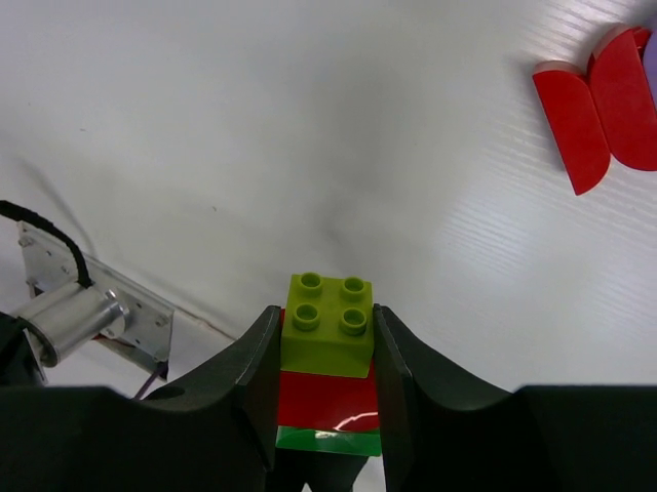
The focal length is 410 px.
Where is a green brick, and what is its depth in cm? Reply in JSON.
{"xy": [326, 340], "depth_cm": 13.7}
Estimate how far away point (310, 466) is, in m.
0.248
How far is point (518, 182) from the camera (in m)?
0.234
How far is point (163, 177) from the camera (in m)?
0.333
